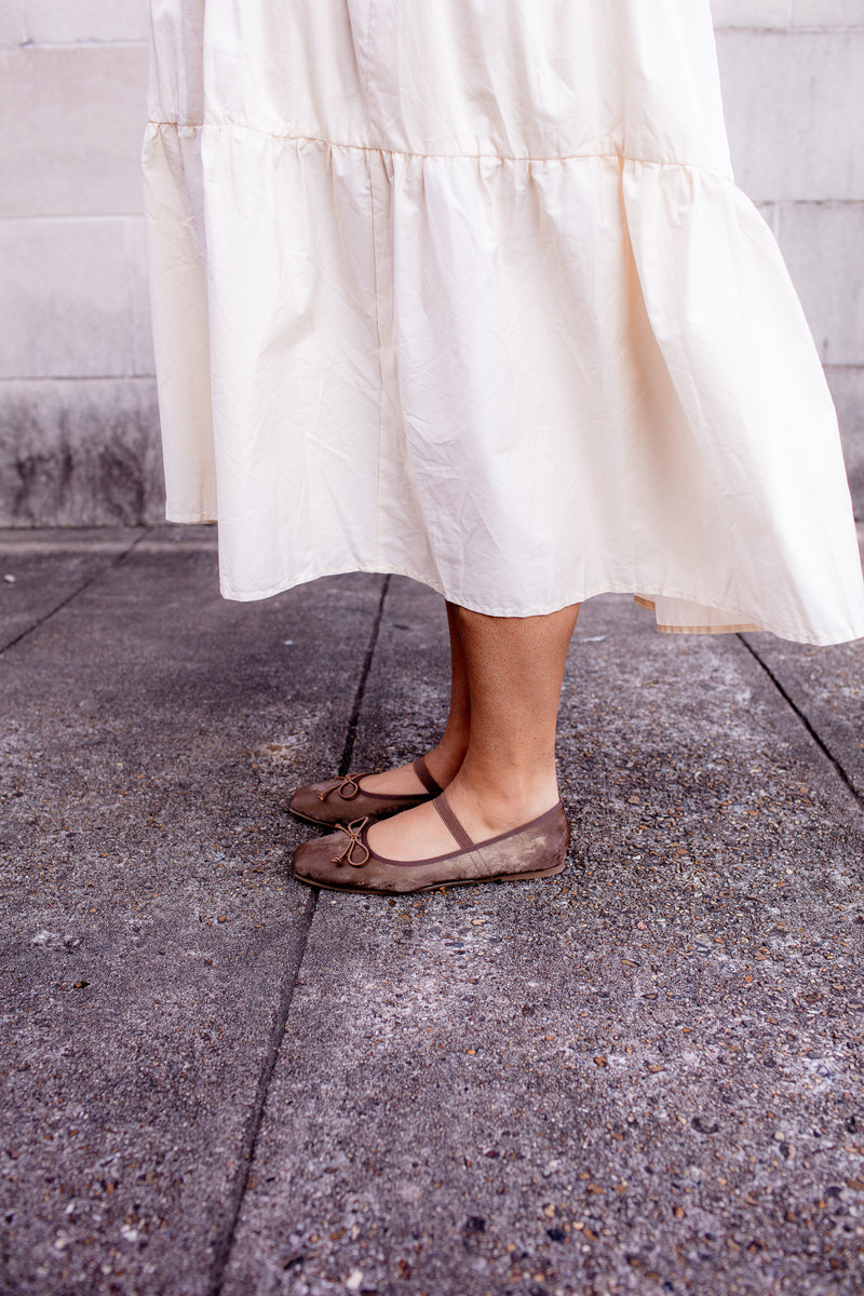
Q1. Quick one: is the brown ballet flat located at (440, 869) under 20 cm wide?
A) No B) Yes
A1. B) Yes

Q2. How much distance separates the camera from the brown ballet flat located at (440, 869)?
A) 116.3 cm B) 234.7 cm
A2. A) 116.3 cm

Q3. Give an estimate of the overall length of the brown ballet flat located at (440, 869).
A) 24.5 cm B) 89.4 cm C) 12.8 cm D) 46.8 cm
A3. A) 24.5 cm

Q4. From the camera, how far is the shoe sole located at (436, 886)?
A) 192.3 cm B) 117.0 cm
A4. B) 117.0 cm

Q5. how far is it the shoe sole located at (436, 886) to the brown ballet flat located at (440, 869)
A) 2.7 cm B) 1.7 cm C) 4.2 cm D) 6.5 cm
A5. B) 1.7 cm

